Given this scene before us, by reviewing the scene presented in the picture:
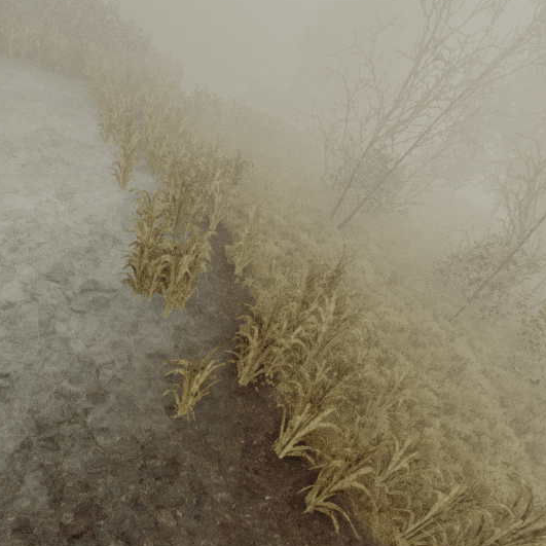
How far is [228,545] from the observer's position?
13.2 ft

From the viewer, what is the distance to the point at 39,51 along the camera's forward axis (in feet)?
55.6

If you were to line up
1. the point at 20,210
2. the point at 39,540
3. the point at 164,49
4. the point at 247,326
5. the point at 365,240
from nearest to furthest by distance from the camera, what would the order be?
1. the point at 39,540
2. the point at 247,326
3. the point at 20,210
4. the point at 365,240
5. the point at 164,49

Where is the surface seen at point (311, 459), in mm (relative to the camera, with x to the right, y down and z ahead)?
(499, 2526, 4689)

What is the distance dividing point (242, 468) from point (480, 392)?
646 centimetres

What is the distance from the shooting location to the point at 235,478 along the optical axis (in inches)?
182

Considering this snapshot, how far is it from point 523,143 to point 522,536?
21.7 metres

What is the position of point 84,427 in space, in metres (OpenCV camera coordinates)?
(-2.52, 2.05, 4.35)

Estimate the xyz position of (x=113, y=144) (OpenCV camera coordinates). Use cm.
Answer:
(-633, -511, 1237)

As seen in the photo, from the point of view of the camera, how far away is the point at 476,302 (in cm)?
1200

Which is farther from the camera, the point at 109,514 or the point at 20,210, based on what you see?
the point at 20,210

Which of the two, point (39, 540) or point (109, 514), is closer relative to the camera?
point (39, 540)

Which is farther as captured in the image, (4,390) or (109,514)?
(4,390)

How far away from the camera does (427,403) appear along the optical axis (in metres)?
7.03

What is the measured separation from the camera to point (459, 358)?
28.1 feet

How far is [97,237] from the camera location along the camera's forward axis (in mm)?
7591

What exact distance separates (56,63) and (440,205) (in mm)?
27591

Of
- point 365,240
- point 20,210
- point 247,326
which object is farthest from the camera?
point 365,240

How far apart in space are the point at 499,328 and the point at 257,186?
9.59 m

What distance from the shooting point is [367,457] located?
150 inches

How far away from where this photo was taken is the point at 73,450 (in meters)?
4.10

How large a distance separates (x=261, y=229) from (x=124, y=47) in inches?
821
